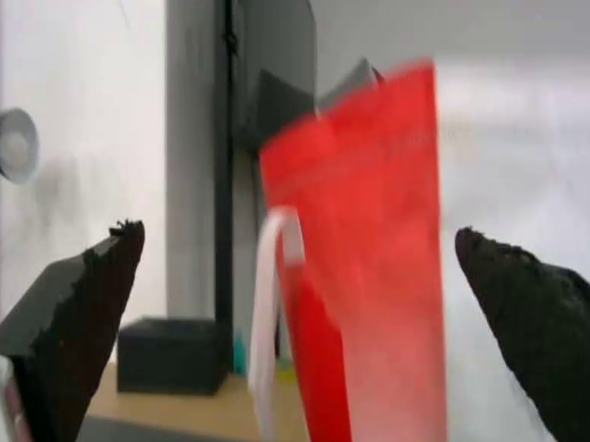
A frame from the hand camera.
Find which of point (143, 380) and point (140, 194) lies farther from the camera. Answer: Point (140, 194).
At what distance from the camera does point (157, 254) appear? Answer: 875 millimeters.
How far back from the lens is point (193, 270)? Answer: 1006 millimeters.
